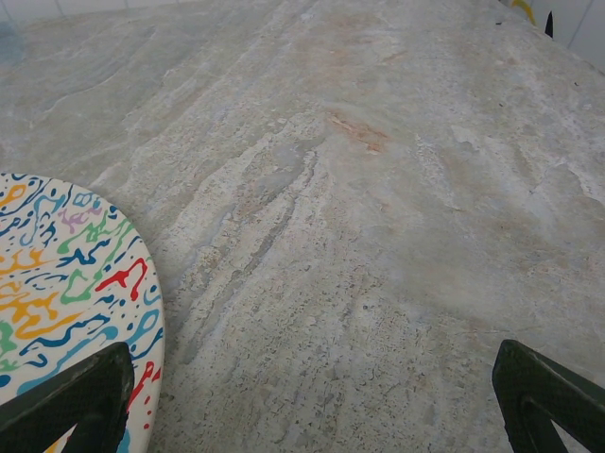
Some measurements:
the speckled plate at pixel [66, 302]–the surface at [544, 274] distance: 19.5 cm
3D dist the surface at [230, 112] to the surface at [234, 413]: 19.2 cm
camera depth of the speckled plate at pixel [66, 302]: 14.8 cm
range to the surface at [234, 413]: 12.1 cm
